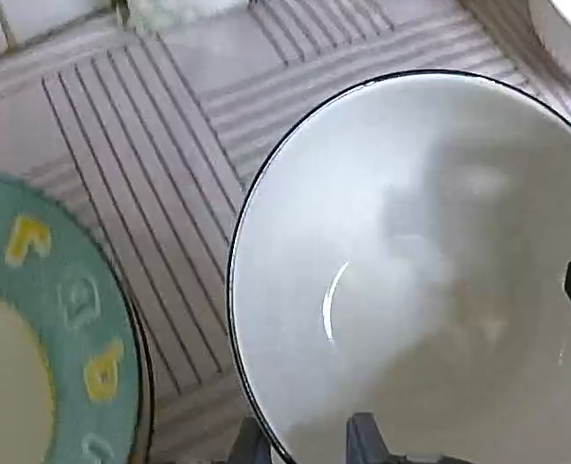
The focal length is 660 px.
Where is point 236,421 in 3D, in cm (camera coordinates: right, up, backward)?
(-2.2, -8.4, -28.6)

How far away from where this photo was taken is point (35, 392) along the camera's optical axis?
0.266 m

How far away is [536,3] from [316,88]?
135mm

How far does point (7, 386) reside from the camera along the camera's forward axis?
0.876ft

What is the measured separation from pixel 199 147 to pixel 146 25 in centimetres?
8.7

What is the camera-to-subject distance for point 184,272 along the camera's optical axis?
315mm

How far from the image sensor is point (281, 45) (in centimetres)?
37.8

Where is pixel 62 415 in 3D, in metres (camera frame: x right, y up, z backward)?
(-0.095, -0.076, -0.260)

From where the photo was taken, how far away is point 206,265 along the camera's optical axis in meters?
0.317

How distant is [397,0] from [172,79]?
151 millimetres

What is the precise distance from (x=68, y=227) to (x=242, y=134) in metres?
0.115

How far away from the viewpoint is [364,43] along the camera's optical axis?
381 millimetres

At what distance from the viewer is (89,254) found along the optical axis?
26.9 centimetres

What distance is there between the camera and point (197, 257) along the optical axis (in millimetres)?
319

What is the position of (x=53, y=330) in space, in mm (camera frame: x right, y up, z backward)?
(-101, -41, -274)

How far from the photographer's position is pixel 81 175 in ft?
1.101
